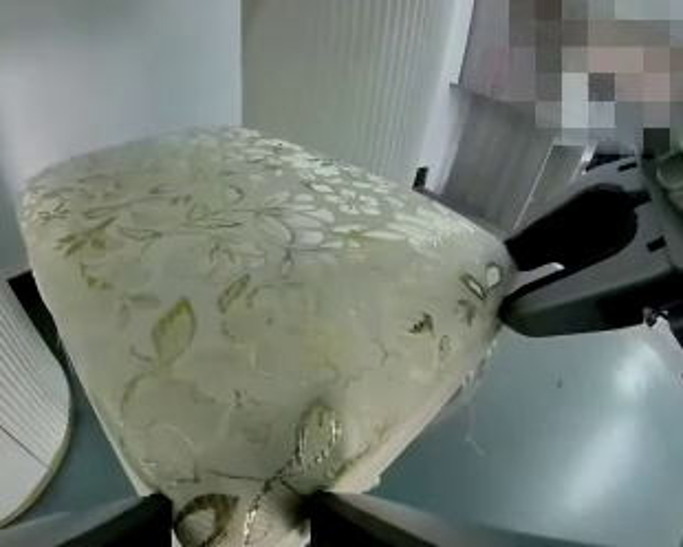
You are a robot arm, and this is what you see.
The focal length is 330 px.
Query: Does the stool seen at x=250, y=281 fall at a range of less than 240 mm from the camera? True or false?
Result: True
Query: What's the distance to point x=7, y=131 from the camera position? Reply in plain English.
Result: Estimated at 336 mm.
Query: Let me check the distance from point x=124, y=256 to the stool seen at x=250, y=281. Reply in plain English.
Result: Around 52 mm, point to point.
